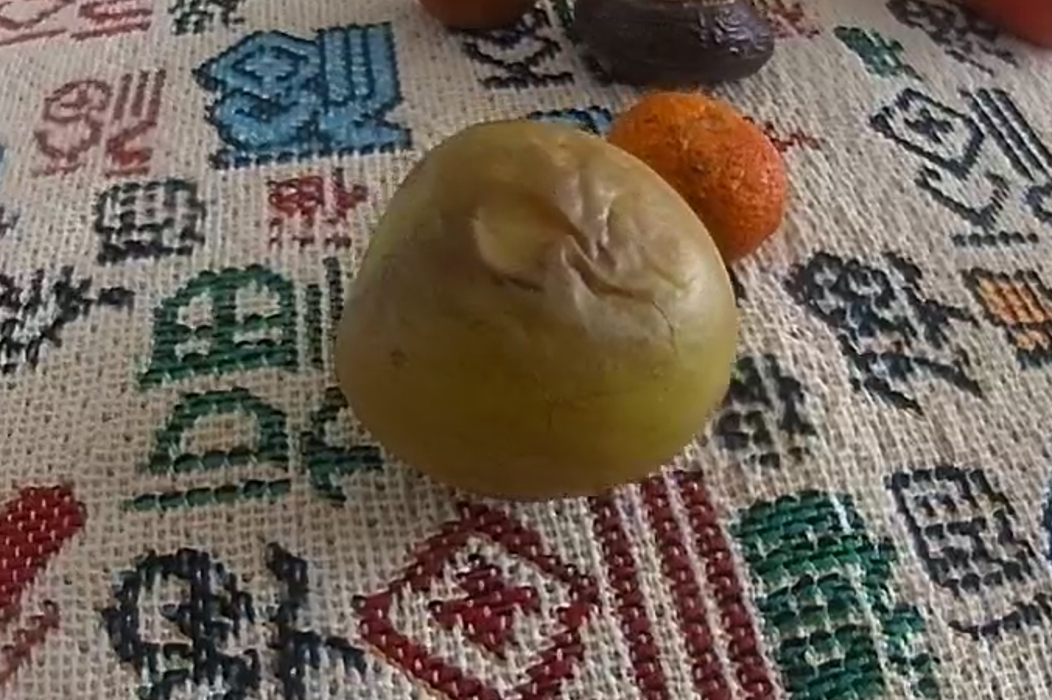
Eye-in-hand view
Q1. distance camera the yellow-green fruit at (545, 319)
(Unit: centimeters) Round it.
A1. 10 cm

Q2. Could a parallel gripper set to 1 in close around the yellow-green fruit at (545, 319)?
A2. Nope

